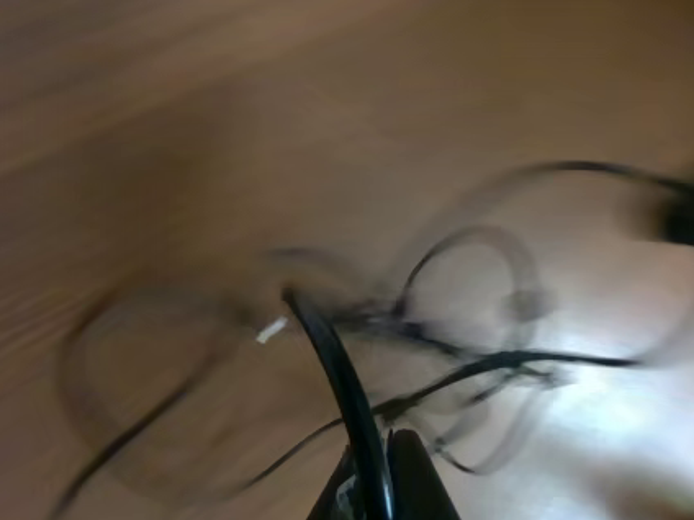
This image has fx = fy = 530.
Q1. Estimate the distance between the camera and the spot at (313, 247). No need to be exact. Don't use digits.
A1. Forty-one centimetres

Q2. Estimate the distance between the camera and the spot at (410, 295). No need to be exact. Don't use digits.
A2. Forty-three centimetres

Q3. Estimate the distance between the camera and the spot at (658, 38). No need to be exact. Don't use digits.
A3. Fifty-nine centimetres

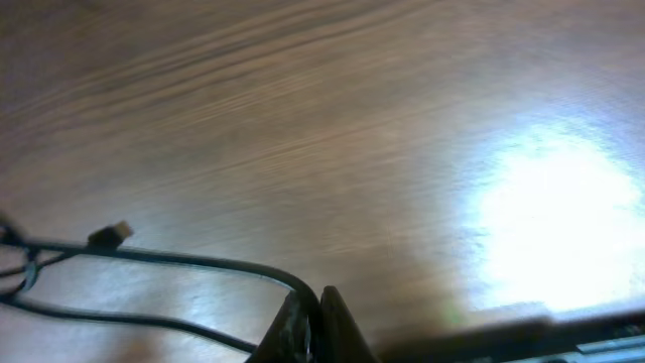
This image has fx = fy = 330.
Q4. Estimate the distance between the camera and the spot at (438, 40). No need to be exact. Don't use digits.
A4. Twenty-four centimetres

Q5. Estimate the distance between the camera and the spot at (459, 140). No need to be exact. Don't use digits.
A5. Twenty-six centimetres

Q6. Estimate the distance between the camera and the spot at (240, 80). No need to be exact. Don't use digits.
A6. Twenty-six centimetres

